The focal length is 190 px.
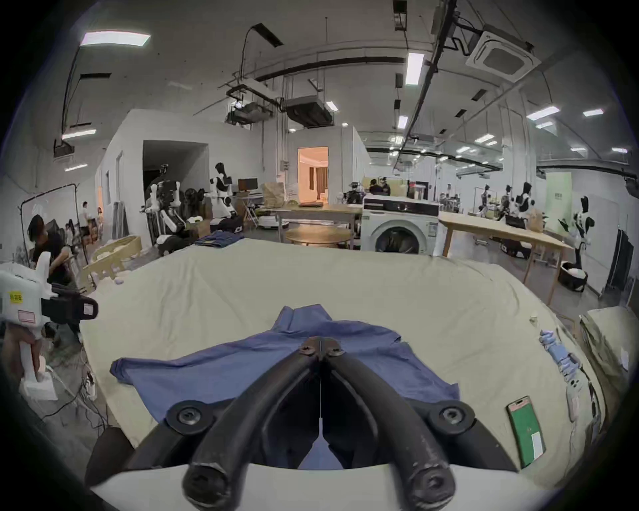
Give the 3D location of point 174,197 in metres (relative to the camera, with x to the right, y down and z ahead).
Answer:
(-2.448, -0.990, 2.490)

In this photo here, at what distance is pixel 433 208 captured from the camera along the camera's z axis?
1.184 meters

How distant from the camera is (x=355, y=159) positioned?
5949 mm

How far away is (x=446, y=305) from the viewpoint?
505 millimetres

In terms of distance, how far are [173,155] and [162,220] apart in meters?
2.979

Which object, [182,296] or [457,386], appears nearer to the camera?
[457,386]

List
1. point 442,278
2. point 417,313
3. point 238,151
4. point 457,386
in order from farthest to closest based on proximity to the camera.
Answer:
point 238,151
point 442,278
point 417,313
point 457,386

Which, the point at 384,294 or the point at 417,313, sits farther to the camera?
the point at 384,294

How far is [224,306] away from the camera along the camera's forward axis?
0.516 m

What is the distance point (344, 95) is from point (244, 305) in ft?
28.010

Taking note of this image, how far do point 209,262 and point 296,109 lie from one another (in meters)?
5.371

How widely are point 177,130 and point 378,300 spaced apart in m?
5.153

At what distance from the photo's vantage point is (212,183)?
128.12 inches

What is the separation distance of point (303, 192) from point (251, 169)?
205.8cm

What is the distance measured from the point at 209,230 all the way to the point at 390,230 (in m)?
3.087

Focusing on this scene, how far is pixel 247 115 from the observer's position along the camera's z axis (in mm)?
4473

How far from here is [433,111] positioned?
565.2 centimetres

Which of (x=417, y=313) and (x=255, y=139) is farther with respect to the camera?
(x=255, y=139)

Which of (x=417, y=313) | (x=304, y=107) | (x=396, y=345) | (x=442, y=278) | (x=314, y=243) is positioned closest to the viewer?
(x=396, y=345)

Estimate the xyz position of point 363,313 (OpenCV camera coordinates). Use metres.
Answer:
(0.123, 0.161, 0.503)

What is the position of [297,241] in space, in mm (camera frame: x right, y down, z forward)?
(-202, -136, 1743)

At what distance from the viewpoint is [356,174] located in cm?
626.6

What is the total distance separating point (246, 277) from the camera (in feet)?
2.293
